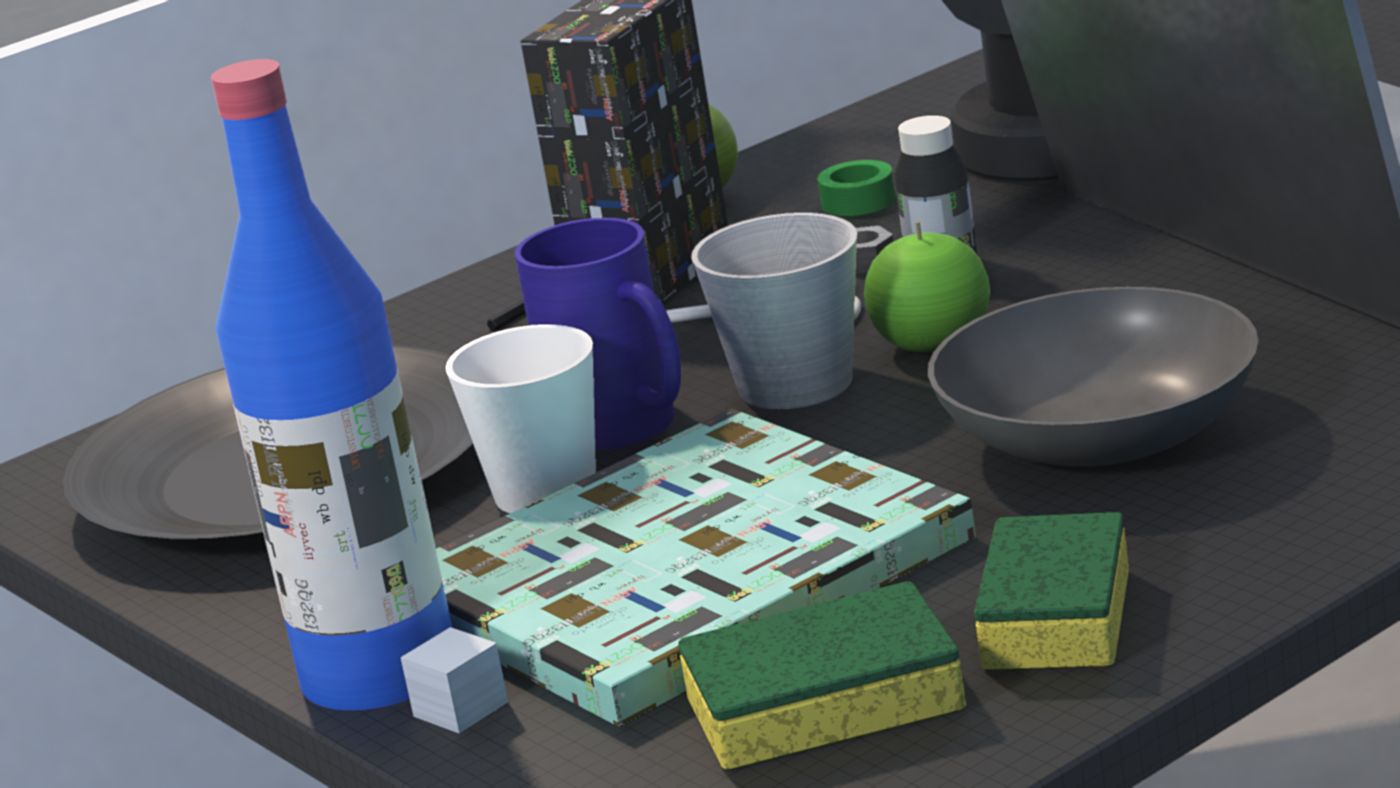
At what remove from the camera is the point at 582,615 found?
4.649 feet

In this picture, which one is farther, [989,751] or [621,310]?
[621,310]

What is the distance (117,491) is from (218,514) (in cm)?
6.6

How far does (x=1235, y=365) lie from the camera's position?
1548 mm

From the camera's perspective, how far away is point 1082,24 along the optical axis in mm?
1744

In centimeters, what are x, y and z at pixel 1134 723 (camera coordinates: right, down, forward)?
(18.6, 14.1, 129.8)

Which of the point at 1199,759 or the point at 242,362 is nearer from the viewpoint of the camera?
the point at 242,362

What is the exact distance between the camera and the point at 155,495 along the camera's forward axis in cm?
165.7

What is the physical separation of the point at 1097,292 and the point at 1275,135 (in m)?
0.128

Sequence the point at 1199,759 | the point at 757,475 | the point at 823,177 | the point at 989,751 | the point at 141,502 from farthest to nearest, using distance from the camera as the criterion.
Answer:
the point at 1199,759 > the point at 823,177 > the point at 141,502 > the point at 757,475 > the point at 989,751

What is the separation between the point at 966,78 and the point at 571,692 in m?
0.838

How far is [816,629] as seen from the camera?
4.432ft

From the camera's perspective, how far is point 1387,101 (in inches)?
74.86

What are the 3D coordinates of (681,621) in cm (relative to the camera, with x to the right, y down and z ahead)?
(-0.9, 10.5, 139.7)

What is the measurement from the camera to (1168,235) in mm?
1788

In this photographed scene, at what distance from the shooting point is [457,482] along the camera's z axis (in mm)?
1626

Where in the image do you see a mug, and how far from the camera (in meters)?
(615,315), 1.607 meters

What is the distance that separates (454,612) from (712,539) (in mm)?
129

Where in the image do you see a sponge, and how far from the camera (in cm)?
(1052, 592), 134.9 cm
